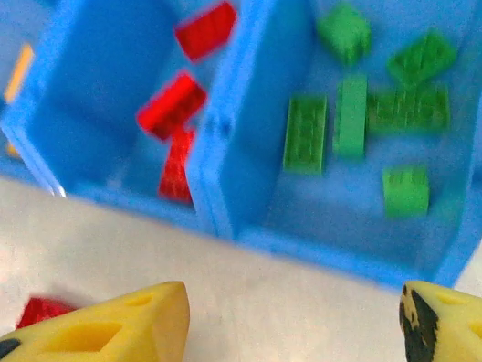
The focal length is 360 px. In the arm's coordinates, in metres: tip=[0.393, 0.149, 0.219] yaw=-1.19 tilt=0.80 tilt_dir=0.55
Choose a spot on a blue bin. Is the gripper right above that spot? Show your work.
Blue bin: at (347, 255)
Spot straight below the gripper: (336, 289)
Gap right in the picture ~ 0.011 m
Gap up in the picture ~ 0.022 m
Picture right, in the arm's axes = (cos(yaw), sin(yaw)) = (cos(-1.19), sin(-1.19)) = (0.372, -0.928)
Picture up, in the arm's axes = (-sin(yaw), cos(yaw)) = (0.928, 0.372)
Move = gap right * picture right + gap up * picture up = 0.011 * (0.372, -0.928) + 0.022 * (0.928, 0.372) = (0.025, -0.002) m
Goal = tip + move = (0.393, 0.149) + (0.025, -0.002) = (0.418, 0.147) m
Distance to move = sqrt(0.025**2 + (-0.002)**2) = 0.025 m
Lined up (within 0.02 m)? 0.025 >= 0.02, so no
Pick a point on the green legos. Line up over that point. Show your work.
Green legos: at (351, 118)
Spot straight below the gripper: (336, 289)
Gap right in the picture ~ 0.021 m
Gap up in the picture ~ 0.130 m
Picture right, in the arm's axes = (cos(yaw), sin(yaw)) = (cos(-1.19), sin(-1.19)) = (0.372, -0.928)
Picture up, in the arm's axes = (-sin(yaw), cos(yaw)) = (0.928, 0.372)
Move = gap right * picture right + gap up * picture up = 0.021 * (0.372, -0.928) + 0.130 * (0.928, 0.372) = (0.128, 0.029) m
Goal = tip + move = (0.393, 0.149) + (0.128, 0.029) = (0.521, 0.178) m
Distance to move = sqrt(0.128**2 + 0.029**2) = 0.131 m
Lined up to begin with (within 0.02 m)? 0.131 >= 0.02, so no
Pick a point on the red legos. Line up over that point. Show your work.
Red legos: at (183, 100)
Spot straight below the gripper: (336, 289)
Gap right in the picture ~ -0.128 m
Gap up in the picture ~ 0.164 m
Picture right, in the arm's axes = (cos(yaw), sin(yaw)) = (cos(-1.19), sin(-1.19)) = (0.372, -0.928)
Picture up, in the arm's axes = (-sin(yaw), cos(yaw)) = (0.928, 0.372)
Move = gap right * picture right + gap up * picture up = -0.128 * (0.372, -0.928) + 0.164 * (0.928, 0.372) = (0.105, 0.180) m
Goal = tip + move = (0.393, 0.149) + (0.105, 0.180) = (0.498, 0.329) m
Distance to move = sqrt(0.105**2 + 0.180**2) = 0.208 m
Lined up to begin with (within 0.02 m)? 0.208 >= 0.02, so no
